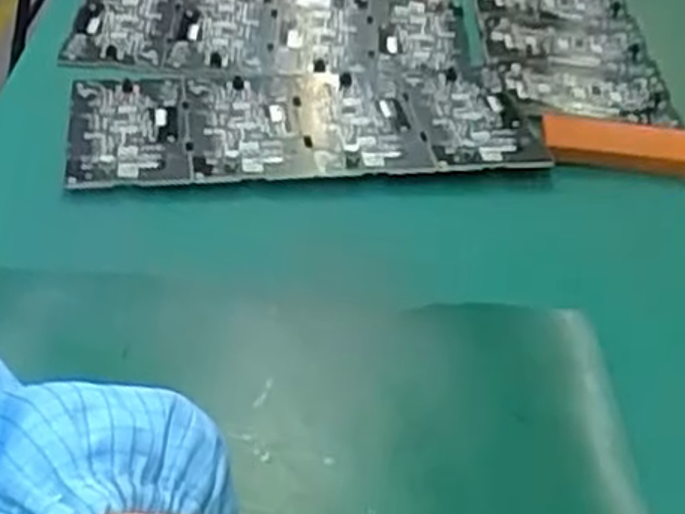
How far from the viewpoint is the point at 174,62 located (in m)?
0.57

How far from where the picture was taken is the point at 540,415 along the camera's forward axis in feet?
1.22

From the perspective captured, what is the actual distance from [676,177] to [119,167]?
270mm

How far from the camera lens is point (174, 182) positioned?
1.525ft

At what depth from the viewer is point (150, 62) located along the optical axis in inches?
22.28

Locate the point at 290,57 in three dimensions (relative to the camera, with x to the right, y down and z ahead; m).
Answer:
(-0.030, -0.111, 0.574)

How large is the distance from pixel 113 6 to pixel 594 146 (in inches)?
11.49

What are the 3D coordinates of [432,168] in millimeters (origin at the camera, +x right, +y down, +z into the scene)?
(42, -41, 484)

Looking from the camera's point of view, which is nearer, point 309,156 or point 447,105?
point 309,156

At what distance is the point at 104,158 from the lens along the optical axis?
0.47 meters

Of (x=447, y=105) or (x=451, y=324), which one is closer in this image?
(x=451, y=324)

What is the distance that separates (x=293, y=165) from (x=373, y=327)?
0.11 m

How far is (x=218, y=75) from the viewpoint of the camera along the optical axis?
550 millimetres

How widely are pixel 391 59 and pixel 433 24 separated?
1.92 inches

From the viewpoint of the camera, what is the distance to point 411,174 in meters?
0.48

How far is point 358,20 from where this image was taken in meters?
0.61

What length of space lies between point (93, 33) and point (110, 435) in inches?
16.19

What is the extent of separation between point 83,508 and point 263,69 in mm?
384

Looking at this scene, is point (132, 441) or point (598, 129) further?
point (598, 129)

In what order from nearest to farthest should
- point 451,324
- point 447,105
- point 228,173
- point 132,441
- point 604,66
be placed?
1. point 132,441
2. point 451,324
3. point 228,173
4. point 447,105
5. point 604,66

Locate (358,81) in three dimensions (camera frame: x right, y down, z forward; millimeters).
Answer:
(8, -93, 548)

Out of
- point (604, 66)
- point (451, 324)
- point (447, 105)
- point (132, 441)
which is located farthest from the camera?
point (604, 66)

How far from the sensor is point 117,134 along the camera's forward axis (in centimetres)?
49.0
